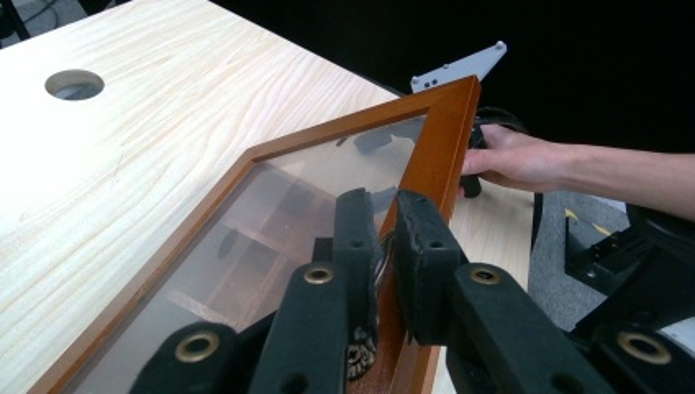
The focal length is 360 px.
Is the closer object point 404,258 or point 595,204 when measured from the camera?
point 404,258

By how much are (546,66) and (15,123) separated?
0.658m

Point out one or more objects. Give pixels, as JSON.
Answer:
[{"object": "glass pane", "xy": [271, 214]}]

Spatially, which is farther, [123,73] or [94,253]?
[123,73]

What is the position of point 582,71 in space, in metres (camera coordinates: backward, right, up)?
(-0.522, 0.347, 0.186)

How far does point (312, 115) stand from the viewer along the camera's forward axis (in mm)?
447

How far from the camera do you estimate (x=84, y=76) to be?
15.19 inches

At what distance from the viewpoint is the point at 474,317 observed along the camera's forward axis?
0.063 m

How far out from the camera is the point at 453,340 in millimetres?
78

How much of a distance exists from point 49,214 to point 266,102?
0.801ft

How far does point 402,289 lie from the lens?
0.091 m

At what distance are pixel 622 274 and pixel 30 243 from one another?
5.702 ft

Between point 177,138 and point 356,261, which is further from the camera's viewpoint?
point 177,138

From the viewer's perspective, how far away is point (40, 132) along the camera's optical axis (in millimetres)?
327

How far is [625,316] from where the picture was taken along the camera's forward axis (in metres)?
0.460

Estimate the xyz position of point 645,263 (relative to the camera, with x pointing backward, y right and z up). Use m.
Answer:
(-0.421, 0.354, -0.079)

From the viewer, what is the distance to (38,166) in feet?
1.005

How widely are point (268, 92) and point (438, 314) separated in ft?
1.375
